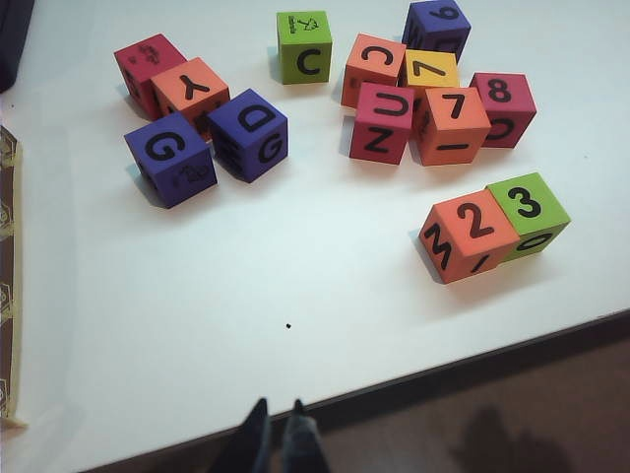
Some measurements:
What displacement of the orange block at <469, 236>, in camera-frame left/right, up/down and forward/back, would make it coincide with the green block at <305, 39>? Give it in m. No need to be exact. left 0.13, up 0.19, forward 0.10
Quick check: is the orange block at <469, 236> less than 0.13 m wide? Yes or no? yes
